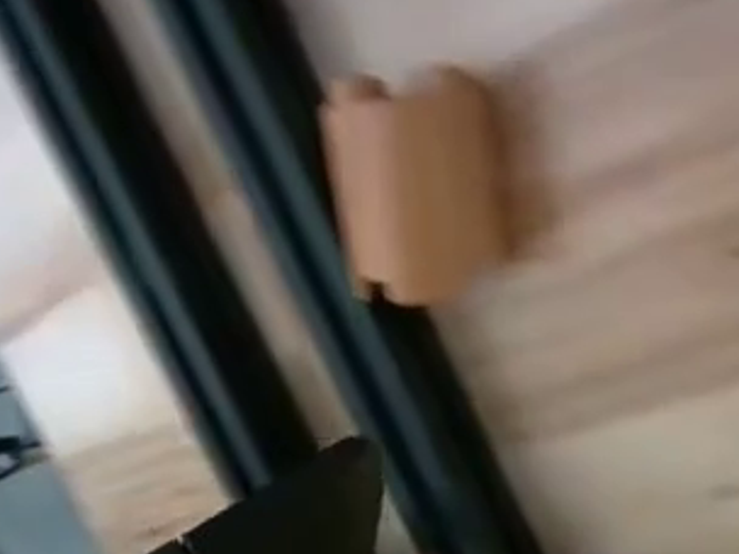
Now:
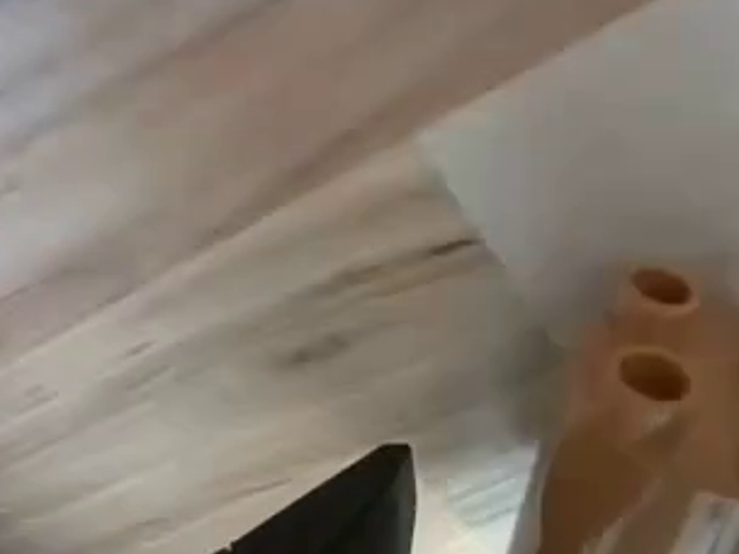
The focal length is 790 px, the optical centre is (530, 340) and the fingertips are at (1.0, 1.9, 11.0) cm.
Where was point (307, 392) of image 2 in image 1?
out of view
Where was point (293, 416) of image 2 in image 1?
[727, 299]
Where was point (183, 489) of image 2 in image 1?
[647, 343]
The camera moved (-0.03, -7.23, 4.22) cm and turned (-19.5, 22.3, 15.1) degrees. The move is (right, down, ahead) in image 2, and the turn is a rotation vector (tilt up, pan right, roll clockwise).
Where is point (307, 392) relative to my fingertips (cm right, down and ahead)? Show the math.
Match in image 1: out of view, so can't triangulate
Depth by eye ≈ 10.2 cm
Right of the camera = (x - centre x) * depth / focal length = (307 - 530) * 10.2 / 790 = -2.9 cm
Down from the camera = (y - centre y) * depth / focal length = (392 - 340) * 10.2 / 790 = 0.7 cm
From the fingertips = (right, down, depth) - fingertips = (-2.9, 0.7, 10.2) - (1.0, 1.9, 11.0) = (-3.9, -1.2, -0.8) cm
Between the fingers? maybe
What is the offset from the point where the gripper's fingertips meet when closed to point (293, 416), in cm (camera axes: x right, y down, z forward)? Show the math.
Match in image 1: (727, 299)
Lens distortion: small
With the camera's turn undone = (727, 299) rotated by (19.5, -22.3, -15.1) degrees = (362, 3)
Parallax in y = 3 - 416 = -413 px
Pixels from centre = 3 - 340 = -337 px
Depth = (focal length * move down - pixels from centre * move ahead) / parallax = (790 * (-7.23) - (-337) * 4.22) / (-413) = (-5711.7 - (-1422.14)) / (-413) = -4289.56 / (-413) = 10.4 cm
Right of the camera = (x - centre x) * depth / focal length = (293 - 530) * 10.4 / 790 = -3.1 cm
Down from the camera = (y - centre y) * depth / focal length = (416 - 340) * 10.4 / 790 = 1.0 cm
From the fingertips = (right, down, depth) - fingertips = (-3.1, 1.0, 10.4) - (1.0, 1.9, 11.0) = (-4.1, -0.9, -0.6) cm
Between the fingers? maybe
